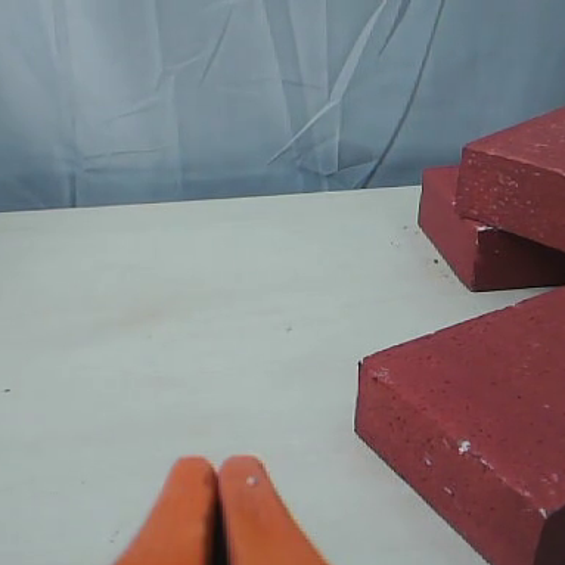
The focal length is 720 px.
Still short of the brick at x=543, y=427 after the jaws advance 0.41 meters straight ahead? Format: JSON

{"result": false}

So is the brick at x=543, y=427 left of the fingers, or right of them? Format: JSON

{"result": "right"}

